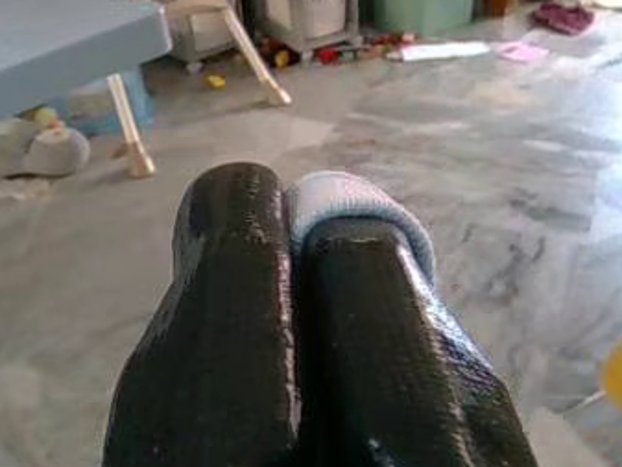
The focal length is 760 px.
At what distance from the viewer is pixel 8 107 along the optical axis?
594 mm

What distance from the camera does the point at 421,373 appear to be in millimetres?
65

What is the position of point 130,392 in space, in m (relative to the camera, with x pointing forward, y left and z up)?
(0.065, 0.016, -0.014)

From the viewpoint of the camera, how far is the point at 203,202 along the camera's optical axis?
85 millimetres

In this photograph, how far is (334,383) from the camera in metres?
0.07

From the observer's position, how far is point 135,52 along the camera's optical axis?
2.201 ft

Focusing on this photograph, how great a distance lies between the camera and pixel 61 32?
2.118 ft

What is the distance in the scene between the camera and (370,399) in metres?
0.06

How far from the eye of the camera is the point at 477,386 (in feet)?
0.22

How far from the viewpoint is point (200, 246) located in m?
0.08
